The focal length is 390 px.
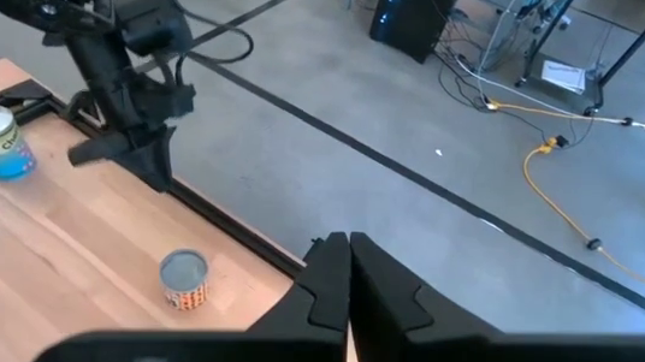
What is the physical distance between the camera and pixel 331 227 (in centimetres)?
172.3

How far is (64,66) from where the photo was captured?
2045 millimetres

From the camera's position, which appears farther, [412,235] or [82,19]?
[412,235]

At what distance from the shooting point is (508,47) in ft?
10.07

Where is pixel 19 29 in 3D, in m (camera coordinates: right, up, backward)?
(-1.729, 0.866, -2.162)

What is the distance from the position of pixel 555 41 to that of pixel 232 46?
2737 millimetres

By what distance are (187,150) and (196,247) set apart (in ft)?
4.40

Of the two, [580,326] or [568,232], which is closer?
[580,326]

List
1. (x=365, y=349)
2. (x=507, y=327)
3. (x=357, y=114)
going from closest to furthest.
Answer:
1. (x=365, y=349)
2. (x=507, y=327)
3. (x=357, y=114)

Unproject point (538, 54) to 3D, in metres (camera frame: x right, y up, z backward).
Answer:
(1.624, 0.951, -2.965)

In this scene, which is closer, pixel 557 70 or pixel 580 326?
pixel 580 326

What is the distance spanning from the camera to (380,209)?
1855mm

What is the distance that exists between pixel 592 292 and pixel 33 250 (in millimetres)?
2100

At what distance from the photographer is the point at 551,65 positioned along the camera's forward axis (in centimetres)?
281.8

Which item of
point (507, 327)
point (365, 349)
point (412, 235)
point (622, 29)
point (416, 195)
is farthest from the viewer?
point (622, 29)

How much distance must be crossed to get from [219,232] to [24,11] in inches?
14.87

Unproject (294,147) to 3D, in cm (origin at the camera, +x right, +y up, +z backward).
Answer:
(-14.7, 17.3, -200.9)

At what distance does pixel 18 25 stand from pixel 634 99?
4272 millimetres

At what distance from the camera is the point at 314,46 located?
2695 millimetres

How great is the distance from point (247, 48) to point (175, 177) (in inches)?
81.25

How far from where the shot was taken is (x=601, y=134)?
265.0cm

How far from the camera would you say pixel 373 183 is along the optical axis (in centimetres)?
195.9

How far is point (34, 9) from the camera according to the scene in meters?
0.36
